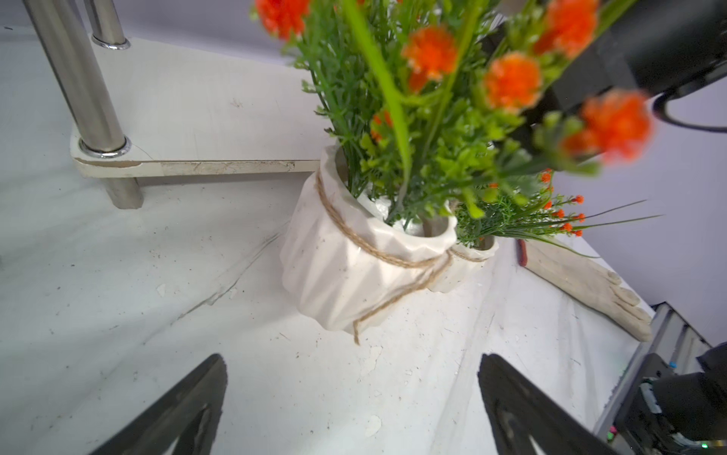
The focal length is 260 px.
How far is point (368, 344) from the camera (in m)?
0.254
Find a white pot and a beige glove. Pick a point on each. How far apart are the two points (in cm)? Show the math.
White pot: at (339, 281), depth ~ 13.7 cm
Beige glove: at (584, 280), depth ~ 43.9 cm
Gap in the image plane ~ 40.6 cm
Depth gap = 43.9 - 13.7 = 30.2 cm
Total distance = sqrt(gap in the image plane**2 + depth gap**2) = sqrt(40.6**2 + 30.2**2) = 50.6 cm
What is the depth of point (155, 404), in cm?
6.8
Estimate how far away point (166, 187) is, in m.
0.271
